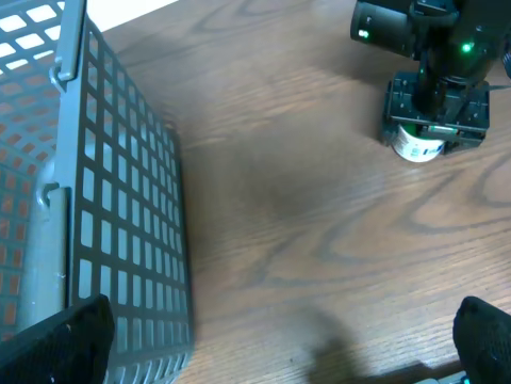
Operator: Estimate depth: the grey basket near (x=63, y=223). (in centimetres) No need to be exact.
Robot: approximately 20 centimeters
Operator: Which way to the grey basket from the tool tip, left or right?
Robot: left
